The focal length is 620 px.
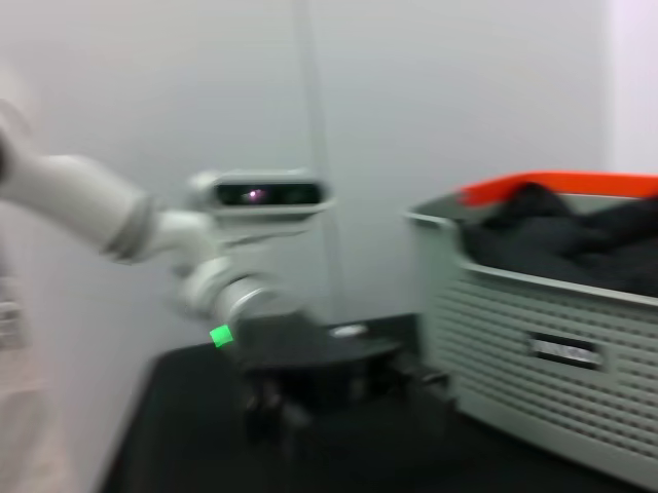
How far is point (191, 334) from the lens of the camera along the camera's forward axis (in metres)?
0.855

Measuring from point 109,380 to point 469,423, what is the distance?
0.514m

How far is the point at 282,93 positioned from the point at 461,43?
0.796 feet

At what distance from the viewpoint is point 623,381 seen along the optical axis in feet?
1.398

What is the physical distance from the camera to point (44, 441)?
175.6 cm

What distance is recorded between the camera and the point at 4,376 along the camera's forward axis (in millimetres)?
2185

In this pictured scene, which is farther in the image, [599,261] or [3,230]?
[3,230]

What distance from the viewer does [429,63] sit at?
81.6 cm

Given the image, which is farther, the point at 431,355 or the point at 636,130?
the point at 636,130

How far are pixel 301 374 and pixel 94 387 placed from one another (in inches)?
21.92

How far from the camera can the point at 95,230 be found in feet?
1.547

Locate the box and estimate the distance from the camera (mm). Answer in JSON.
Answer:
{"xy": [544, 339], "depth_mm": 465}

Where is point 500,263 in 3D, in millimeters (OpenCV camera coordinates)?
(131, 12, 498)

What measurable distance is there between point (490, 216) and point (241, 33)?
378 millimetres

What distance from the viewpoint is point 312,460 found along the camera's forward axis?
1.771ft

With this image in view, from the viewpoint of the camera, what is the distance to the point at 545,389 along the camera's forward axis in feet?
1.553

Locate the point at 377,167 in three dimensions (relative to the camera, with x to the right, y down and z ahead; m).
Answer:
(0.057, -0.109, 0.840)

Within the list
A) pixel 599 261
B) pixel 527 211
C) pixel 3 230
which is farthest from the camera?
pixel 3 230
